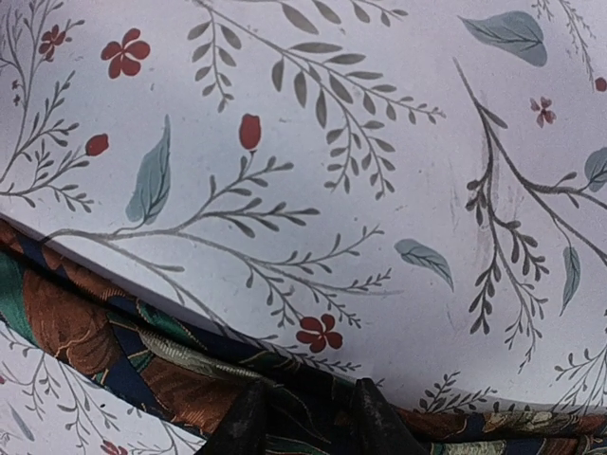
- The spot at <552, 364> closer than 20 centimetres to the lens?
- yes
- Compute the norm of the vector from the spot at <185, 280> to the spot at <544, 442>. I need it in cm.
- About 17.3 centimetres.
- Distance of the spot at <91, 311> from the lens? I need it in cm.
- It's about 8.4 centimetres away.
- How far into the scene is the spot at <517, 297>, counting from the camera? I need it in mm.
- Maybe 93 millimetres.
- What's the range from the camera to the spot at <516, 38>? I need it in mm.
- 77 millimetres or so.
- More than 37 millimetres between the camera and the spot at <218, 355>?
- yes
